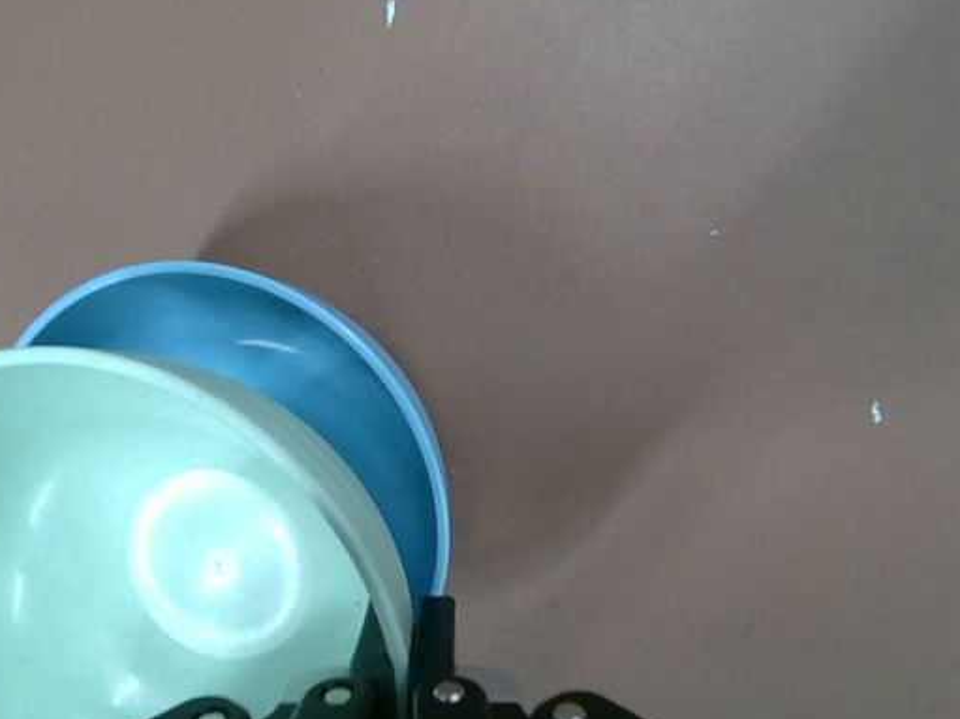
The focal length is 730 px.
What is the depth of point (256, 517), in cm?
18.9
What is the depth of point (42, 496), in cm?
17.6
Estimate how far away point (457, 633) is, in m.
0.237
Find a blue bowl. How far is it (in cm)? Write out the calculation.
Position in the image: (363, 406)
Edges: (100, 277), (447, 505)
Span in pixels = √((447 - 100)² + (505 - 277)²) = 415 px
Physical span ≈ 11.7 cm
Depth = focal length · physical span / span in pixels = 730 · 11.7 / 415 = 20.6 cm
